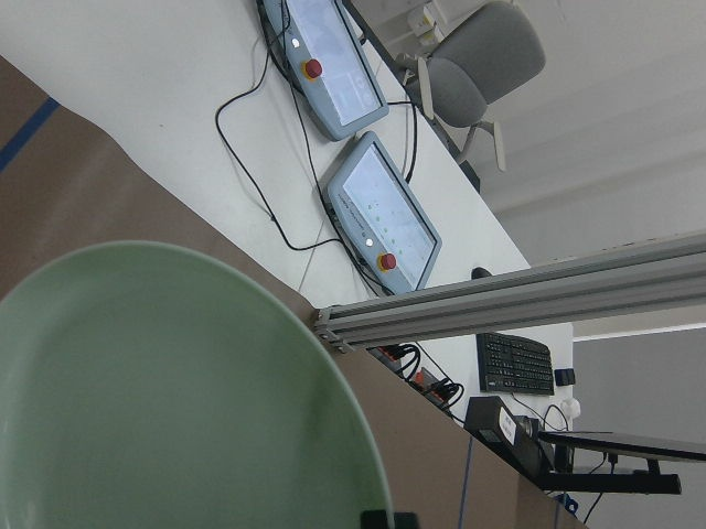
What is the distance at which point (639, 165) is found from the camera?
7.823 feet

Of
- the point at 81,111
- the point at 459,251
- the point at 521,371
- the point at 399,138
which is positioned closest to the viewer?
the point at 81,111

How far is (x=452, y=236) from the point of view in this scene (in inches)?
48.47

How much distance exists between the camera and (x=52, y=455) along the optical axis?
0.686 ft

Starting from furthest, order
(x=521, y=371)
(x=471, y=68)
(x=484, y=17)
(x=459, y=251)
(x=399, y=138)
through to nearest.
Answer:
1. (x=471, y=68)
2. (x=484, y=17)
3. (x=521, y=371)
4. (x=459, y=251)
5. (x=399, y=138)

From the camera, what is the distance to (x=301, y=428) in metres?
0.228

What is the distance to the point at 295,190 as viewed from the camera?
84.0cm

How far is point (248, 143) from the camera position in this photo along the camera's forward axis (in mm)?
783

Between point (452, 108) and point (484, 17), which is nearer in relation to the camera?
point (484, 17)

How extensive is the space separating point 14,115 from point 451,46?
1527mm

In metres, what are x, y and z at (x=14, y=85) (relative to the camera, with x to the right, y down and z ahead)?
(-0.289, -0.156, 0.435)

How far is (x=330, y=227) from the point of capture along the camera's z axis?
88.9 cm

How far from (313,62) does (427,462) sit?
0.675 metres

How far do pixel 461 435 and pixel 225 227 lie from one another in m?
0.532

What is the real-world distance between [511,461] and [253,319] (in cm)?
105.9

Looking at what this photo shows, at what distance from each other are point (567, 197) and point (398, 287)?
1.931 meters

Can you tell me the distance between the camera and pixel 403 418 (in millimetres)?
768

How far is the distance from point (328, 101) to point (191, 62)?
0.822 feet

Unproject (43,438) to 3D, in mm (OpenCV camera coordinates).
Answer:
(-126, 70, 209)

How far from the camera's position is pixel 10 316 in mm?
208

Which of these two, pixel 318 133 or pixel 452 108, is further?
pixel 452 108

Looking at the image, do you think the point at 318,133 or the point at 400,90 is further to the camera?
the point at 400,90

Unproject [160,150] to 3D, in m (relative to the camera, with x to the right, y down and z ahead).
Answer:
(-0.249, -0.151, 0.661)
